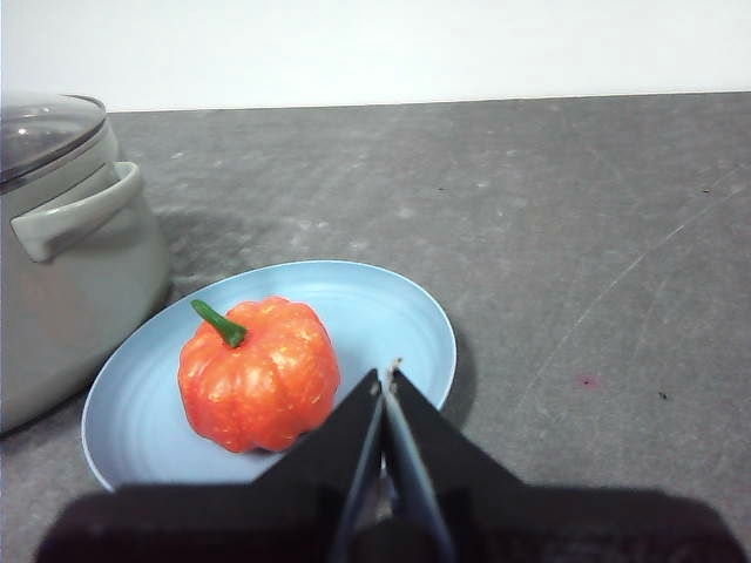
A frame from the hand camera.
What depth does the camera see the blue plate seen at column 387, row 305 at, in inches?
13.7in.

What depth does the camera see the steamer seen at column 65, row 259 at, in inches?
10.9in.

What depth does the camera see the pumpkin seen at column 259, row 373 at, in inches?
9.5in.

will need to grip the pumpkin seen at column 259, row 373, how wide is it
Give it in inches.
2.9in.

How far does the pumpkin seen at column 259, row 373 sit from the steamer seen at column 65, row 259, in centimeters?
12.7cm.

